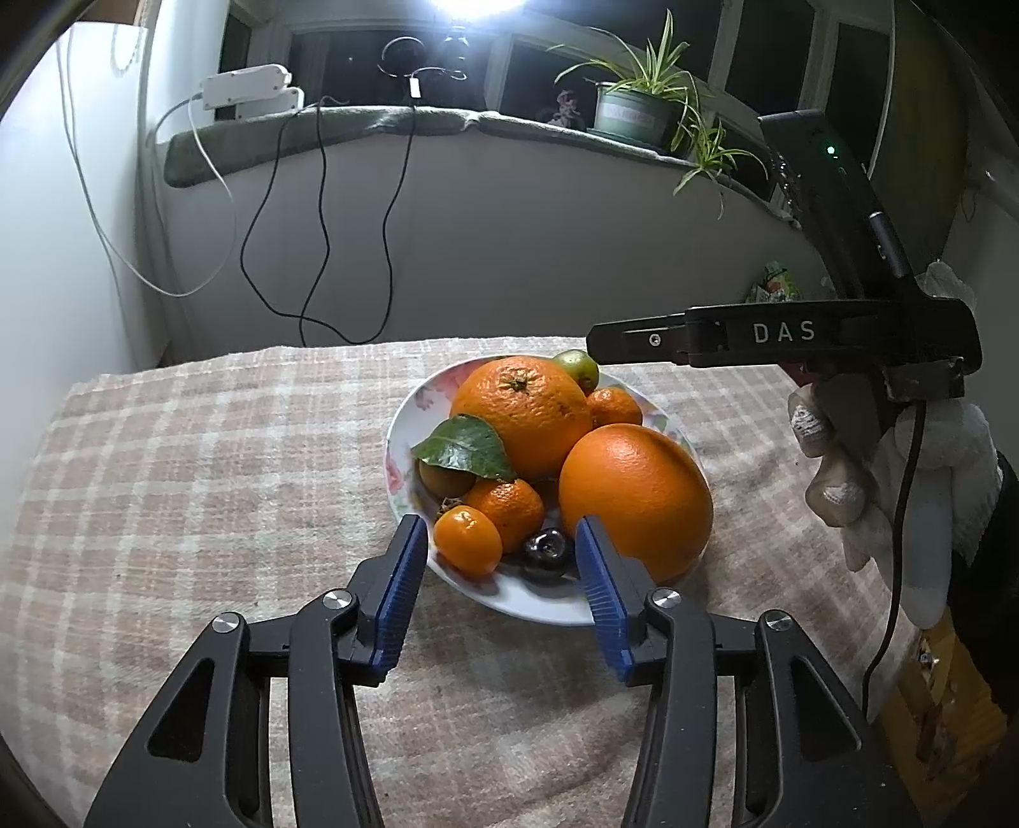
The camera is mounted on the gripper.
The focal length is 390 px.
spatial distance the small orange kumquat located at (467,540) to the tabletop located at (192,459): 18.6 centimeters.
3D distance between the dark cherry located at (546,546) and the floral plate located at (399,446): 8.6 centimeters.
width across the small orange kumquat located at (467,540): 3.0 centimeters.
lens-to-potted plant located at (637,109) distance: 47.2 centimeters.
